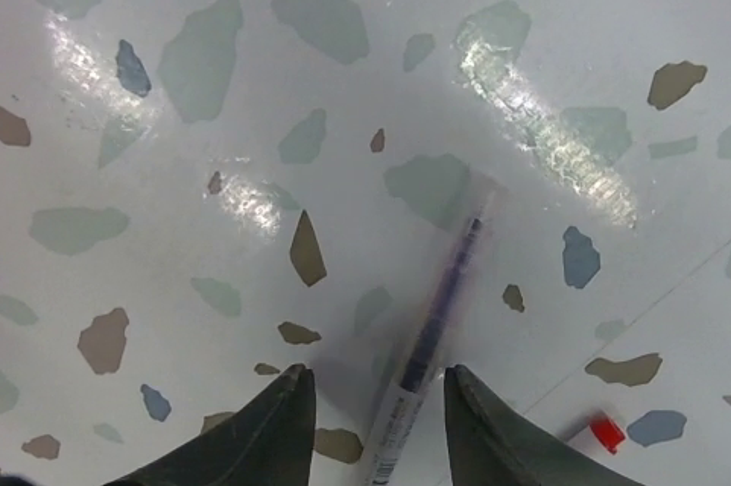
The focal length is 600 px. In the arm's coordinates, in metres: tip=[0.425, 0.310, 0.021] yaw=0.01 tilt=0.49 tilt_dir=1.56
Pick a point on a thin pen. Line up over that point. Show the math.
Thin pen: pixel (417, 365)
Spot straight below the gripper: (377, 359)
Error right in the image ≈ 0.011 m
Error up in the image ≈ -0.002 m
Image right, in the arm's axes = (cos(yaw), sin(yaw)) = (cos(0.01), sin(0.01)) = (1.000, 0.010)
Image up, in the arm's axes = (-sin(yaw), cos(yaw)) = (-0.010, 1.000)
Move = error right × image right + error up × image up = 0.011 × (1.000, 0.010) + (-0.002) × (-0.010, 1.000) = (0.011, -0.002) m
Target = tip + move = (0.425, 0.310) + (0.011, -0.002) = (0.436, 0.308) m
Distance to move = √(0.011² + (-0.002)²) = 0.011 m
Lined up before moving (within 0.02 m)? 0.011 < 0.02, so yes
